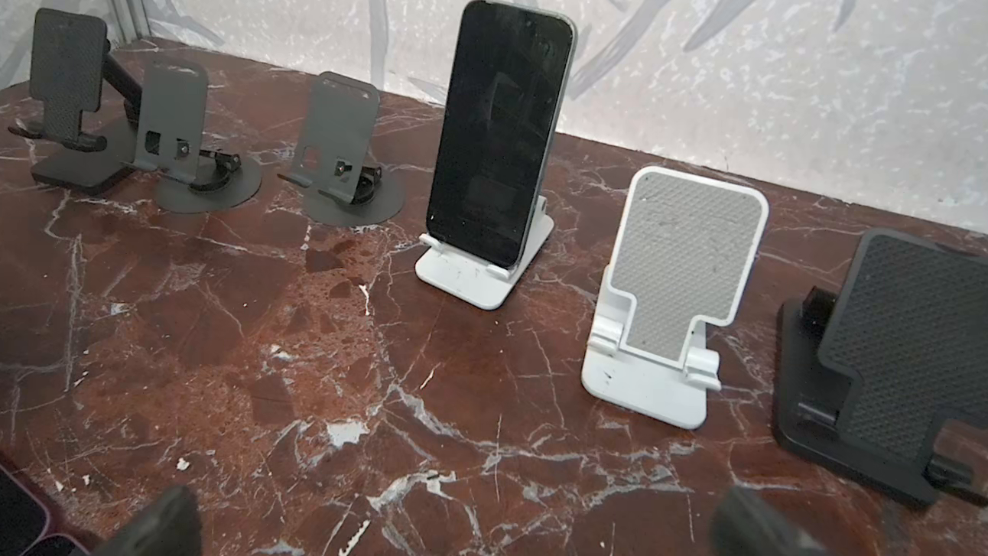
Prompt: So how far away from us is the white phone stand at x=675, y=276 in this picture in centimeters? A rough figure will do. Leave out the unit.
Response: 27

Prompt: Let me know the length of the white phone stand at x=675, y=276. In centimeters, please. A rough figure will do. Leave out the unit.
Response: 12

